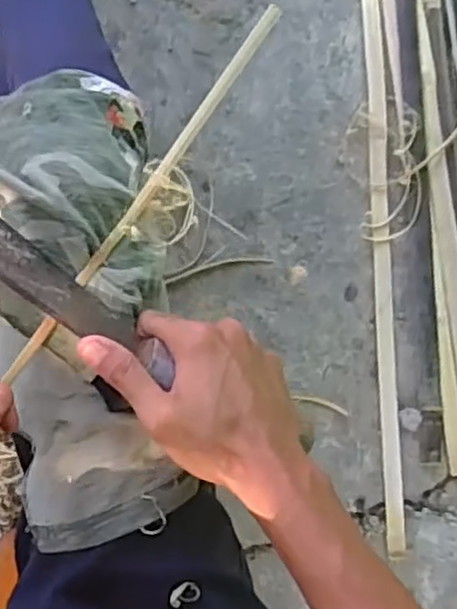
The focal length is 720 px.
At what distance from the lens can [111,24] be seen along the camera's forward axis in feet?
2.797

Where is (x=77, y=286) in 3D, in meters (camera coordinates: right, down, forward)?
(-0.095, -0.011, 0.444)

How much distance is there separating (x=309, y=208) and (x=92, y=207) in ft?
1.556

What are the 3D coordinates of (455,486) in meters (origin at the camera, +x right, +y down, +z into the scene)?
(0.266, 0.219, 0.894)

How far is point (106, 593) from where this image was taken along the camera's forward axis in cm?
46.5

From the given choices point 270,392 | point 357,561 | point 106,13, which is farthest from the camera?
point 106,13

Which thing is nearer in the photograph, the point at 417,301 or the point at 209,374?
the point at 209,374

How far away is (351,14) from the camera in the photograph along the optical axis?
3.041 feet

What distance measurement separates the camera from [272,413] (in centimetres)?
43.1

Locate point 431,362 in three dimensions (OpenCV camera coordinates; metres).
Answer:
(0.236, 0.071, 0.893)

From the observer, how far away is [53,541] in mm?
474

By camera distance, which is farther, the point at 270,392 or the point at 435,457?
the point at 435,457

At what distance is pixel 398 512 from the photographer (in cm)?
86.3

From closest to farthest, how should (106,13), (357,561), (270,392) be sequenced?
(357,561), (270,392), (106,13)

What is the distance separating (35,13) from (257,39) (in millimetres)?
197

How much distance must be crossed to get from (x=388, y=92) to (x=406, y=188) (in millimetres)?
120

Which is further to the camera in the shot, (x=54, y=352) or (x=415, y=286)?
(x=415, y=286)

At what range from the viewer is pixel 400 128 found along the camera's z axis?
35.72 inches

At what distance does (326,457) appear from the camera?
86.0cm

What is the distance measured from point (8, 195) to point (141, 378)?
0.484ft

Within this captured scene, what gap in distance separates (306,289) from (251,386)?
453 mm

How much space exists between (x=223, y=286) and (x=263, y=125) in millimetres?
199

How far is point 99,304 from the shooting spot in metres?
0.447
